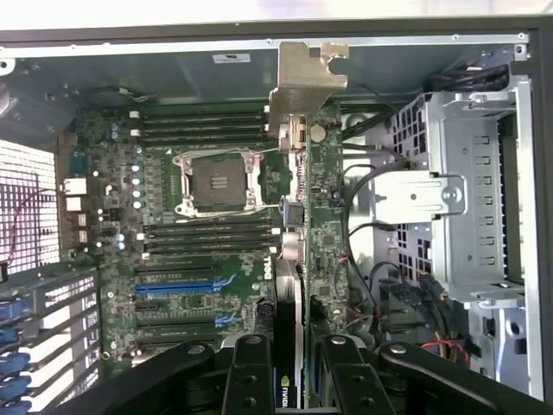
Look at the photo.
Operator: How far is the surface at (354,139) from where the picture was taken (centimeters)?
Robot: It's about 41.1 cm away.
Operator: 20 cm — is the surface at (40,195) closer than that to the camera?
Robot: no
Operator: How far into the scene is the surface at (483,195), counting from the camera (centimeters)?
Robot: About 31.7 cm from the camera.
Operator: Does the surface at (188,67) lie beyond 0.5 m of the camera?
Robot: no
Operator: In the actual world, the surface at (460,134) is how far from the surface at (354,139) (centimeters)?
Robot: Close to 12.4 cm.
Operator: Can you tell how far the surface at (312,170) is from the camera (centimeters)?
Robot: Its depth is about 39.1 cm.
